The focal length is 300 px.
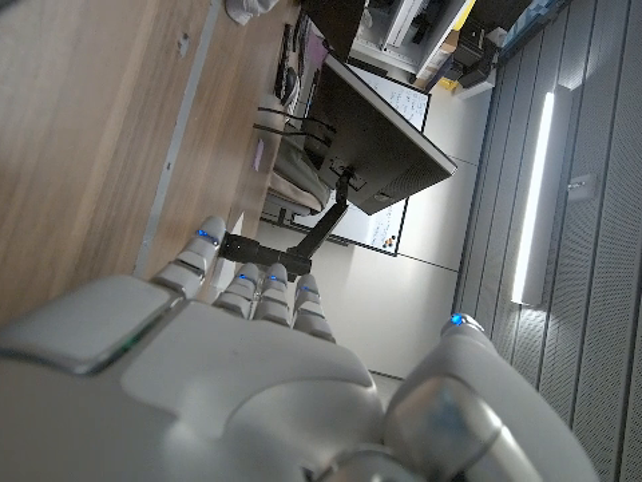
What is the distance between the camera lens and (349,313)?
2275mm

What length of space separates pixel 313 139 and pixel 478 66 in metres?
2.06

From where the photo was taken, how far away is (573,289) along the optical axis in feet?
4.63

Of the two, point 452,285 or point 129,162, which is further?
point 452,285

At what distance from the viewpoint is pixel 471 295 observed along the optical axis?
2.16 metres

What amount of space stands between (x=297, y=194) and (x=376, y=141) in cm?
93.1

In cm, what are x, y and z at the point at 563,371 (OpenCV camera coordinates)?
(114.0, 56.6, 134.1)

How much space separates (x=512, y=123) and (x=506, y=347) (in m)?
1.51

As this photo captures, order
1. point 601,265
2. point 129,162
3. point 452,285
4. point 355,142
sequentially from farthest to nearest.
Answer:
1. point 452,285
2. point 601,265
3. point 355,142
4. point 129,162

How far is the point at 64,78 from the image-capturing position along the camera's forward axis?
138 mm

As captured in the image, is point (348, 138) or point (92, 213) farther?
point (348, 138)

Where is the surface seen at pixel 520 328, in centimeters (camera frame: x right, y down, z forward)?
(114.8, 46.5, 165.1)

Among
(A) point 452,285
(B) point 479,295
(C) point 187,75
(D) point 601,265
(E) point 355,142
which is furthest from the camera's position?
(A) point 452,285

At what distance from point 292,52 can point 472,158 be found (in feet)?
6.71

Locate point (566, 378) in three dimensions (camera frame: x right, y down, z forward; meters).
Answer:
(1.136, 0.587, 1.320)

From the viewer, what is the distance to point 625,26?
1516 mm

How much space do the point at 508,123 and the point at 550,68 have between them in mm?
384

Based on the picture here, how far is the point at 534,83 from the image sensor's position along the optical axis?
81.64 inches

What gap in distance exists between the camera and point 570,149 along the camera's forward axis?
5.405 feet

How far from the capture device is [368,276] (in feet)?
7.59

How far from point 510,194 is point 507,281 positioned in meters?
0.59

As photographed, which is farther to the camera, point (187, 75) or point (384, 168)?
point (384, 168)

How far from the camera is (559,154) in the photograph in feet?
5.55
